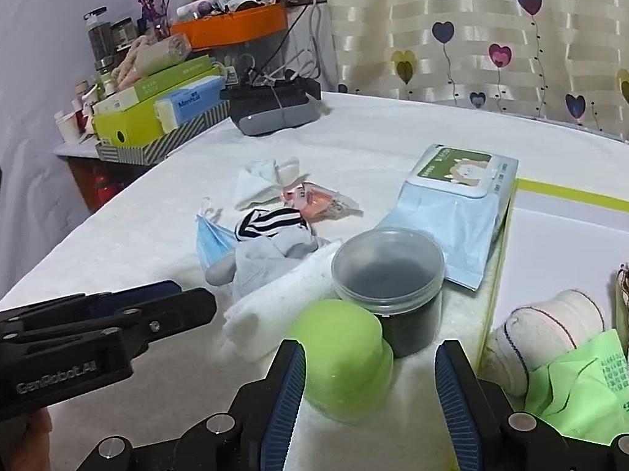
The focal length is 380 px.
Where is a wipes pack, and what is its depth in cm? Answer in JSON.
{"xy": [455, 195], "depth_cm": 26.8}
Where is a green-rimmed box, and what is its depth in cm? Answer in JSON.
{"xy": [564, 239], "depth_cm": 31.6}
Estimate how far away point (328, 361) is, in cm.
18.1
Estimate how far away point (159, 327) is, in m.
0.152
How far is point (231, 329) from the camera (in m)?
0.235
